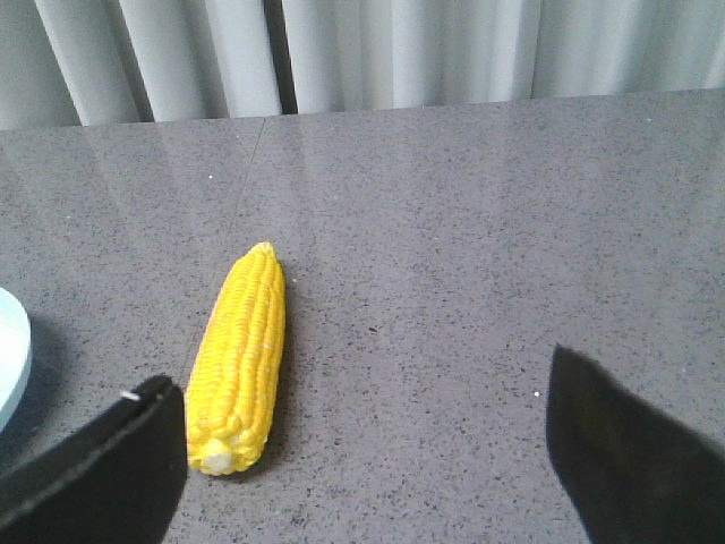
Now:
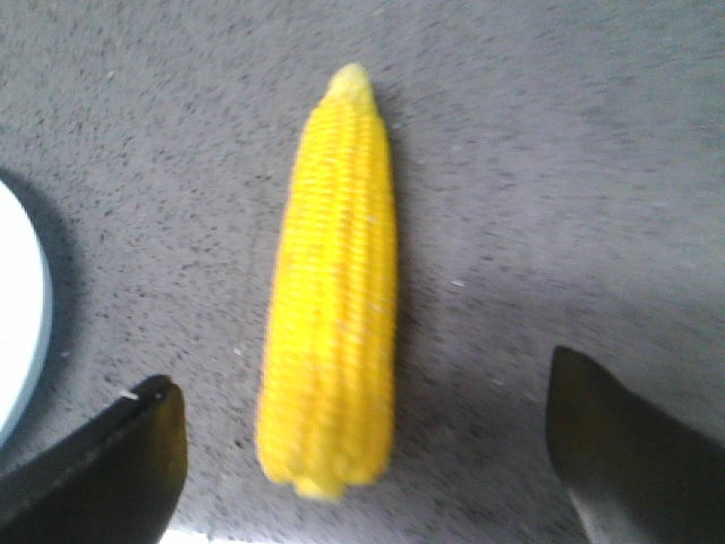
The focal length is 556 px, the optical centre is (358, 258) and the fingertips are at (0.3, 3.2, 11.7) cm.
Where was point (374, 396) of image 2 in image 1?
[259, 388]
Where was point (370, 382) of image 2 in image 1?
[258, 381]
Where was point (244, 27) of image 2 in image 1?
[198, 238]
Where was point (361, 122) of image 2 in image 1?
[267, 261]
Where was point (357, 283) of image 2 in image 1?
[254, 331]
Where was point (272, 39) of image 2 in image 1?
[216, 242]
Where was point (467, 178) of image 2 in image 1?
[338, 303]
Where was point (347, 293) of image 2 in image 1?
[247, 334]
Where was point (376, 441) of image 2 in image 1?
[259, 415]
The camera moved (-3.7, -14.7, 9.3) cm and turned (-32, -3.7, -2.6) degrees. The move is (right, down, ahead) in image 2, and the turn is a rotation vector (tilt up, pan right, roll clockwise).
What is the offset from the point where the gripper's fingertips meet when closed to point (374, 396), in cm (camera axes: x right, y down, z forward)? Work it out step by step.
In image 1: (259, 388)
Lens distortion: small
Without the rotation = (259, 388) rotated by (32, 3.7, 2.6) degrees = (296, 65)
Parallax in y = 65 - 396 = -331 px
Pixels from centre = 65 - 258 = -193 px
Depth = (focal length * move down - pixels from centre * move ahead) / parallax = (556 * (-14.7) - (-193) * 9.3) / (-331) = (-8173.2 - (-1794.9)) / (-331) = -6378.3 / (-331) = 19.3 cm
Right of the camera = (x - centre x) * depth / focal length = (374 - 358) * 19.3 / 556 = 0.6 cm
Down from the camera = (y - centre y) * depth / focal length = (396 - 258) * 19.3 / 556 = 4.8 cm
Offset = (right, down, depth) - fingertips = (0.6, 4.8, 19.3) - (0.3, 3.2, 11.7) = (0.3, 1.6, 7.6) cm
Would closing now pinch that exact spot? no
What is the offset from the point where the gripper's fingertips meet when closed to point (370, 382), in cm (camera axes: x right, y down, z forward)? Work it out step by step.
In image 1: (258, 381)
Lens distortion: small
Without the rotation = (258, 381) rotated by (32, 3.7, 2.6) degrees = (294, 57)
Parallax in y = 57 - 382 = -325 px
Pixels from centre = 57 - 258 = -201 px
Depth = (focal length * move down - pixels from centre * move ahead) / parallax = (556 * (-14.7) - (-201) * 9.3) / (-325) = (-8173.2 - (-1869.3)) / (-325) = -6303.9 / (-325) = 19.4 cm
Right of the camera = (x - centre x) * depth / focal length = (370 - 358) * 19.4 / 556 = 0.4 cm
Down from the camera = (y - centre y) * depth / focal length = (382 - 258) * 19.4 / 556 = 4.3 cm
Offset = (right, down, depth) - fingertips = (0.4, 4.3, 19.4) - (0.3, 3.2, 11.7) = (0.1, 1.1, 7.7) cm
Would closing now pinch that exact spot? no
